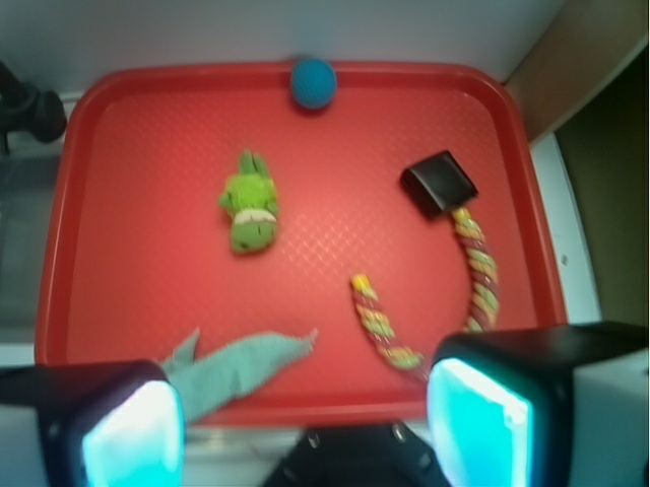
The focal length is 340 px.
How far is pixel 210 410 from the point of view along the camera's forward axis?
232 millimetres

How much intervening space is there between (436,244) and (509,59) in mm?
198

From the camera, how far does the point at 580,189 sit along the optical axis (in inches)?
11.57

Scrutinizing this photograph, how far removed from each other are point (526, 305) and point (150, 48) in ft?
1.307

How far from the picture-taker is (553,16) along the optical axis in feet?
0.832

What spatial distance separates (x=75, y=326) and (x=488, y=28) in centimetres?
42.4

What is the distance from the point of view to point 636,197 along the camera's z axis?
0.785ft

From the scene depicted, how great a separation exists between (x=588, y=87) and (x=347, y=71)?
19.8 centimetres

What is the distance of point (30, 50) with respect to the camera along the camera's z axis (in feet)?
0.910

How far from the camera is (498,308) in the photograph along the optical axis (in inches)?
10.54

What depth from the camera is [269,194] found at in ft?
0.871

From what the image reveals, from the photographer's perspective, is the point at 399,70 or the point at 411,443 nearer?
the point at 411,443

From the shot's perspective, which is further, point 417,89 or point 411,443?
point 417,89

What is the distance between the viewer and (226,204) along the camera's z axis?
264 mm

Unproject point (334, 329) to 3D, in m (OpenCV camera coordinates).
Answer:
(0.020, 0.063, 0.259)

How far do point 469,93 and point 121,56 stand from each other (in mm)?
334

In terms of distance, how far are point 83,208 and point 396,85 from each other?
0.998ft

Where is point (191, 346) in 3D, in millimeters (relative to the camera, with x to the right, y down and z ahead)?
(-88, 73, 248)

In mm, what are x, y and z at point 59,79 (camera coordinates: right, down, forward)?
(-245, -166, 305)

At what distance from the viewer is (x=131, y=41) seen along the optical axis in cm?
28.3
